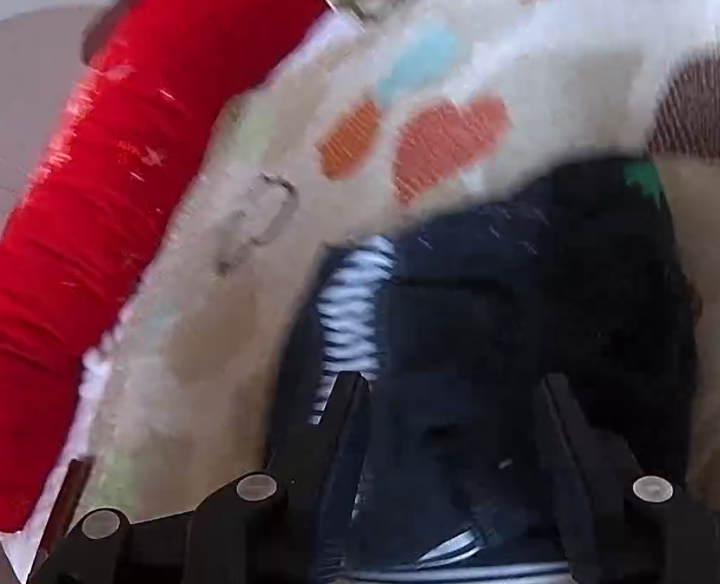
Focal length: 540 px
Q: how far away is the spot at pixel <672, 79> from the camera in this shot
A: 217 millimeters.
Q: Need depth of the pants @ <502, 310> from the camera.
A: 159 millimeters.
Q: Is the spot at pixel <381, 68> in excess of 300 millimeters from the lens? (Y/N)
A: Y.
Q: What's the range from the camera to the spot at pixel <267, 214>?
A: 464 millimeters.
